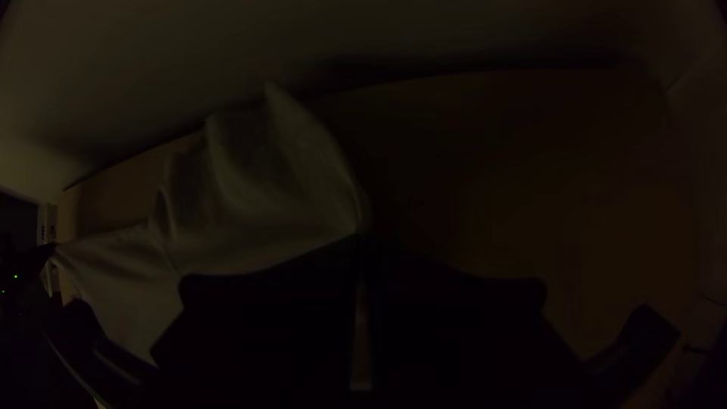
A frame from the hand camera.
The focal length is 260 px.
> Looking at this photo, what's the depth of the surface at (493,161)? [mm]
148 mm
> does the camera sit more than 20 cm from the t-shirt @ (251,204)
No
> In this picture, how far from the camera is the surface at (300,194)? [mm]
139 mm
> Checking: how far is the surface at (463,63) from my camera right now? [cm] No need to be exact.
20 cm
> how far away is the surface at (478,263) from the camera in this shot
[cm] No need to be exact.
13 cm
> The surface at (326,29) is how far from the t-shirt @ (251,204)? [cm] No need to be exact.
13 cm
